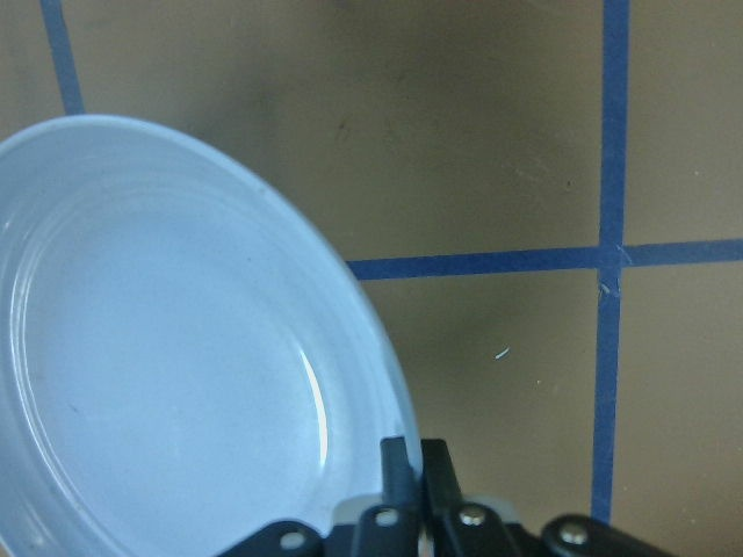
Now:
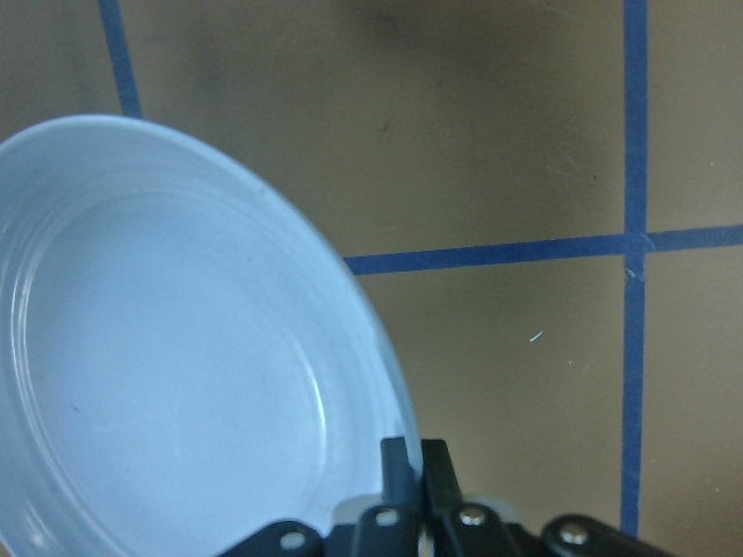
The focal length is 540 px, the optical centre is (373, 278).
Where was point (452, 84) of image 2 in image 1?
[414, 78]
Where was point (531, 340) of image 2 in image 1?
[496, 357]
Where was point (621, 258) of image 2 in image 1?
[595, 272]
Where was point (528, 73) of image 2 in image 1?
[497, 69]
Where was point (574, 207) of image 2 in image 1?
[545, 215]
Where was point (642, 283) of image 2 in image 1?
[617, 300]
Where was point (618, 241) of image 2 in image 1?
[592, 254]
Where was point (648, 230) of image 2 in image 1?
[625, 243]
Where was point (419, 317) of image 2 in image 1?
hidden
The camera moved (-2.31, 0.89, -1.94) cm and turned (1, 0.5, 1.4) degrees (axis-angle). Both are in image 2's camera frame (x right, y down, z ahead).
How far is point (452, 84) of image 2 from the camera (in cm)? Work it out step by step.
Same point in image 1: (414, 78)
Lens distortion: small
Without the rotation = (414, 78) rotated by (-1, -0.5, -1.4) degrees = (404, 88)
Disparity in x = 404 - 452 = -48 px
Pixels from centre = 404 - 373 = 31 px
Depth = (focal length * move right - pixels from centre * move ahead) / disparity = (540 * (-2.31) - 31 * (-1.94)) / (-48) = (-1247.4 - (-60.14)) / (-48) = -1187.26 / (-48) = 24.7 cm
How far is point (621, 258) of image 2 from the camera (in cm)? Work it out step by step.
Same point in image 1: (595, 272)
Lens distortion: small
Without the rotation = (595, 272) rotated by (-1, -0.5, -1.4) degrees = (589, 276)
Disparity in x = 589 - 621 = -32 px
Pixels from centre = 589 - 373 = 216 px
Depth = (focal length * move right - pixels from centre * move ahead) / disparity = (540 * (-2.31) - 216 * (-1.94)) / (-32) = (-1247.4 - (-419.04)) / (-32) = -828.36 / (-32) = 25.9 cm
